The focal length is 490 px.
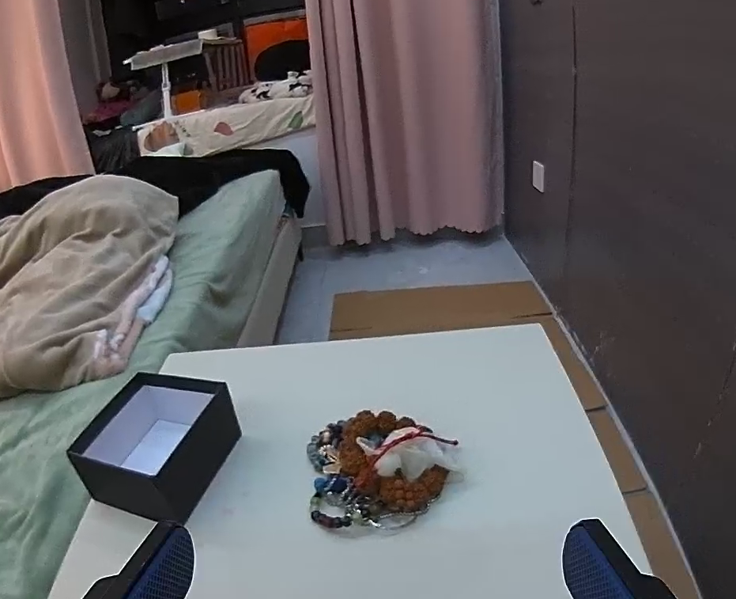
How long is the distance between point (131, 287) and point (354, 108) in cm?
121.0

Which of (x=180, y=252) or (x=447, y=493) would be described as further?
(x=180, y=252)

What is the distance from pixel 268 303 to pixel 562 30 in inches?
42.60

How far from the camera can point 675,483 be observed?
28.47 inches

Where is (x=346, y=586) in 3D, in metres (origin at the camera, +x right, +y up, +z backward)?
(-0.014, -0.183, -0.274)

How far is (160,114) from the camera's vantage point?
6.957ft

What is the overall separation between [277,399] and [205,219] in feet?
2.51

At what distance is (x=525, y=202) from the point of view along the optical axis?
1670 mm

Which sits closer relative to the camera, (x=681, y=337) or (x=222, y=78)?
(x=681, y=337)

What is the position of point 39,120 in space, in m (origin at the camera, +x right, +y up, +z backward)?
(-1.400, 0.853, -1.675)

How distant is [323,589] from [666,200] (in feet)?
2.76

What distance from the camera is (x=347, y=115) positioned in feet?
5.51

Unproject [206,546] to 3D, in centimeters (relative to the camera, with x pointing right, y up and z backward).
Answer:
(-12.1, -17.7, -31.2)

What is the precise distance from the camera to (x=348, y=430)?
1.204 ft

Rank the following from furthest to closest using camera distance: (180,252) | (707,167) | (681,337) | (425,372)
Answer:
(180,252) > (681,337) > (707,167) > (425,372)

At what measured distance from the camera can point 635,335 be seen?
920mm

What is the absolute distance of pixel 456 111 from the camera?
67.09 inches

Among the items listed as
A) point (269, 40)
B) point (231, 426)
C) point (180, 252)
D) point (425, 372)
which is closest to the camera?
point (231, 426)

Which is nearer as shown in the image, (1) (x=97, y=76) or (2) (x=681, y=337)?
(2) (x=681, y=337)

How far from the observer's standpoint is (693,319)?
696mm

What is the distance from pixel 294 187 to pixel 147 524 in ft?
4.49

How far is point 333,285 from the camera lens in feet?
5.71

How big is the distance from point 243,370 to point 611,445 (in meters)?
0.80
